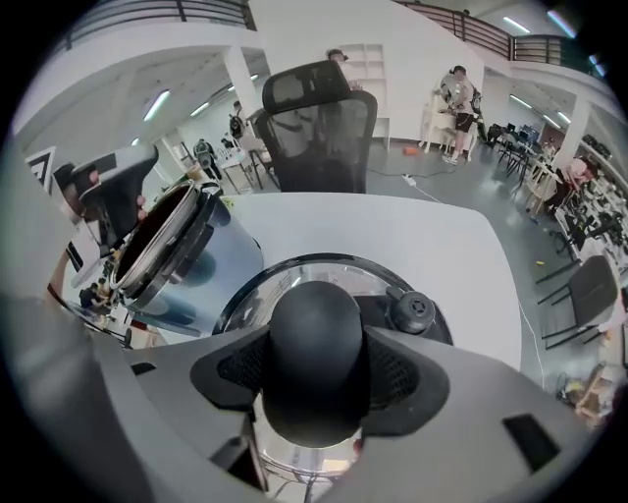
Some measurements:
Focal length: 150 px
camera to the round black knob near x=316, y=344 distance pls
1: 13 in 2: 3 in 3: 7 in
2
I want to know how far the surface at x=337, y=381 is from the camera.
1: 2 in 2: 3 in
2
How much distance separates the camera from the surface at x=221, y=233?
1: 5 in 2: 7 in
2
